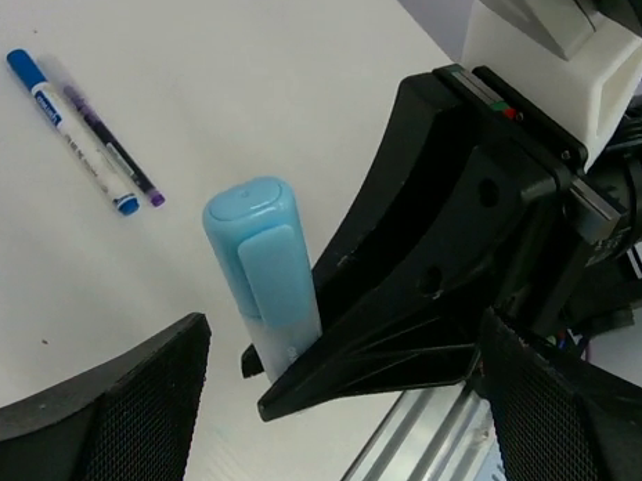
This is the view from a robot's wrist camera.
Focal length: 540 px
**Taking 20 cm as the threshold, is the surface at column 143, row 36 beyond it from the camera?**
Yes

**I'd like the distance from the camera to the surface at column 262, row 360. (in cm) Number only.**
18.7

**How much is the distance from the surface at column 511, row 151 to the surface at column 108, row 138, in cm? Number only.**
34.1

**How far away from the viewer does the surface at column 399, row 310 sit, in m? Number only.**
0.167

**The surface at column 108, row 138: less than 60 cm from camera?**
Yes

